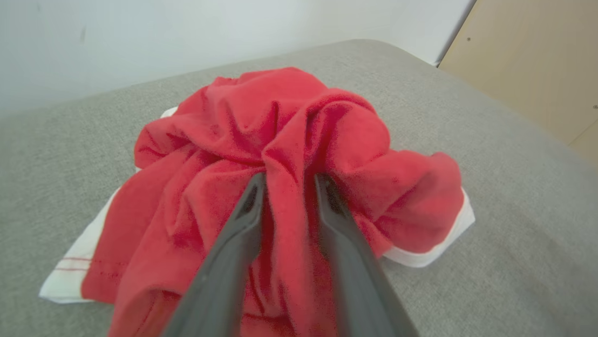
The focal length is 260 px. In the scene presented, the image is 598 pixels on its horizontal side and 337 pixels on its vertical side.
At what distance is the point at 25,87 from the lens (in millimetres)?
297

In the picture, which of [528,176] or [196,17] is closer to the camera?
[528,176]

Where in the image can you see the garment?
(286,125)

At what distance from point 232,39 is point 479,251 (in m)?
0.467

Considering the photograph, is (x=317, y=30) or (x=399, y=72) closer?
(x=399, y=72)

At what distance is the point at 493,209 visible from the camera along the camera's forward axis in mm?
235

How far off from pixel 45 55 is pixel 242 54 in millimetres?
294

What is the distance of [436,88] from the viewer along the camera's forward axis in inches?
15.73

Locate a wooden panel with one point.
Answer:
(562, 49)

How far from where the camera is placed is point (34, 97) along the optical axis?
1.015 ft

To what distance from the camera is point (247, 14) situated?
1.474 feet

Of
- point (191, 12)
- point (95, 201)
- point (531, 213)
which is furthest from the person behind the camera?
point (191, 12)

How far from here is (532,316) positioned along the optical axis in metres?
0.175

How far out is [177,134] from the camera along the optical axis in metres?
0.153

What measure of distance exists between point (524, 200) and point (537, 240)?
0.157 feet

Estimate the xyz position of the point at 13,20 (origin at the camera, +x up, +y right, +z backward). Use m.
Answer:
(0.163, -0.313, -0.255)

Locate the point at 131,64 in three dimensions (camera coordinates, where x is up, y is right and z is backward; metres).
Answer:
(0.154, -0.247, -0.372)

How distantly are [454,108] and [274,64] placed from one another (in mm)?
249

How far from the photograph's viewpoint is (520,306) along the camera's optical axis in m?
0.177
